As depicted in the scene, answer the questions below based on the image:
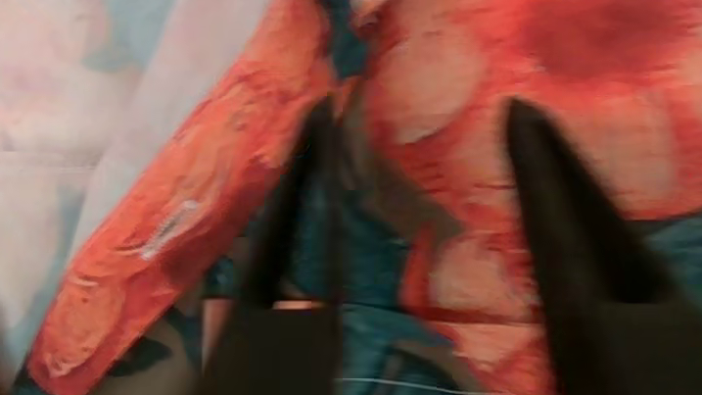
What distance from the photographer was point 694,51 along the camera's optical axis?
0.441 feet

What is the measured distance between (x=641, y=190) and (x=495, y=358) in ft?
0.175

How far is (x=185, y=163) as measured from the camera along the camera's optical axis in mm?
153

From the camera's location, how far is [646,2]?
0.136 m

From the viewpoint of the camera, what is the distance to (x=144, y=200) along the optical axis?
0.157 meters

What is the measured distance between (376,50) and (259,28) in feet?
0.093

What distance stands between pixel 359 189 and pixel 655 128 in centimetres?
6.8

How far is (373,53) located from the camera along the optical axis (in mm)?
148

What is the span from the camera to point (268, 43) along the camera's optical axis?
0.487ft

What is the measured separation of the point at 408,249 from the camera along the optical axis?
153mm

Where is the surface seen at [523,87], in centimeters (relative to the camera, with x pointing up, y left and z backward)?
(2.5, -4.0, -14.2)

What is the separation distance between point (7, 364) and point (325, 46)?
4.55 inches

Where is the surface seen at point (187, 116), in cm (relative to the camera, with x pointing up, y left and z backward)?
(2.0, 4.0, -15.5)

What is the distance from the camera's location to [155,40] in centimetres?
16.3

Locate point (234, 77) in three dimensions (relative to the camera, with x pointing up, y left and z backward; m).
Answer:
(0.029, 0.028, -0.150)

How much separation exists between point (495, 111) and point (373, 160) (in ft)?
0.101

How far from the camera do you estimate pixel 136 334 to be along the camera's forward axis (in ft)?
0.527

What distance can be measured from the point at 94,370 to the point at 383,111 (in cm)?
9.5
